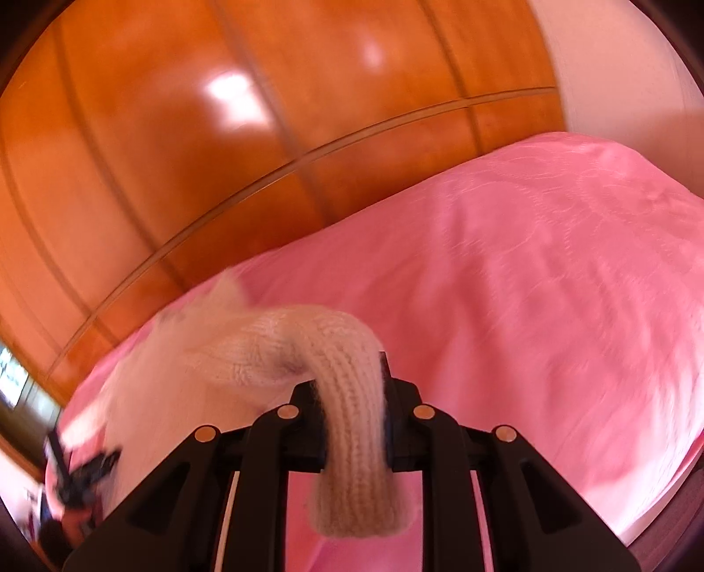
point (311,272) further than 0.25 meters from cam Yes.
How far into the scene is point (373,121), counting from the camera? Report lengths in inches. Approximately 17.7 inches.
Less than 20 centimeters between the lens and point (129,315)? No.
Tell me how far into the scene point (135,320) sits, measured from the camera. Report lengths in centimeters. Approximately 58.4 centimeters.
